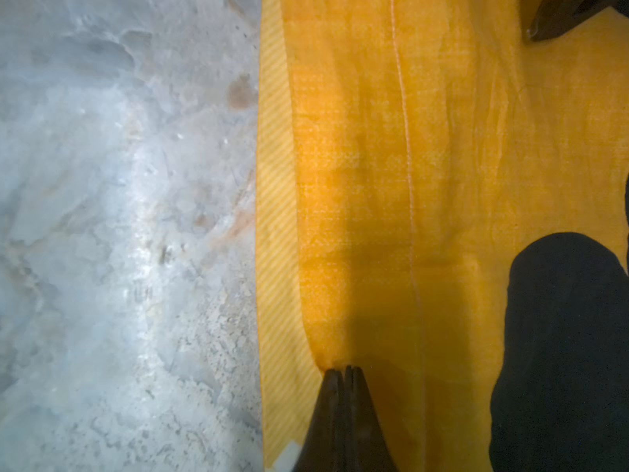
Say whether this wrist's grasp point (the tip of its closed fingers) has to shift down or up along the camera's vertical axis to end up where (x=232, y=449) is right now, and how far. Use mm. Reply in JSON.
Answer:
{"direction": "down", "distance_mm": 21}

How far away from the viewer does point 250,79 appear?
0.098 metres

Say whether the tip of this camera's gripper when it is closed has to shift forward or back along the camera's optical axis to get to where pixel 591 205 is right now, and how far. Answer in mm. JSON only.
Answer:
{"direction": "forward", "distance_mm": 19}

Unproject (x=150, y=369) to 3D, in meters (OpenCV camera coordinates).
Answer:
(-0.054, 0.041, 0.093)

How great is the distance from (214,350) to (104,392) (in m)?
0.034

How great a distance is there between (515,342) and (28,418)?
17.4 centimetres

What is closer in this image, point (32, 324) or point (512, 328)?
point (32, 324)

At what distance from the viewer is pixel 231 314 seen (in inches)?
3.83

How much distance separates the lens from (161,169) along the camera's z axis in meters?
0.094

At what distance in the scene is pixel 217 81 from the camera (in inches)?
3.83

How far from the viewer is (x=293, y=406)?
3.73 inches

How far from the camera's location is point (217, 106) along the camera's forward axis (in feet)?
0.319

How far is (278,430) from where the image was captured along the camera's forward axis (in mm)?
97

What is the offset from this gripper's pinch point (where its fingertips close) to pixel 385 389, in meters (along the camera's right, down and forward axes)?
(0.019, 0.004, 0.003)

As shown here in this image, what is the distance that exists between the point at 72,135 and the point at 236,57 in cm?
5.8

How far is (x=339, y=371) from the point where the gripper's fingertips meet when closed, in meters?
0.004

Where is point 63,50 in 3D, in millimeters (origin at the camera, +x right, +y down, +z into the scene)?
(-79, -55, 90)

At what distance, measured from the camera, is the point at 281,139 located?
0.314 feet

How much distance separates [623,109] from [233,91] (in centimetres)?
17.7

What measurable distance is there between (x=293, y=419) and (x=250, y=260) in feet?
0.180

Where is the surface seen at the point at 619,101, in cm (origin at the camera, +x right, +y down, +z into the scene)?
(14.5, -5.9, 11.3)

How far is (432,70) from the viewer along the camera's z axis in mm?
96

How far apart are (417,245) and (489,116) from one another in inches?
2.29

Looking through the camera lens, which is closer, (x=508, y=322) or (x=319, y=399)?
(x=319, y=399)
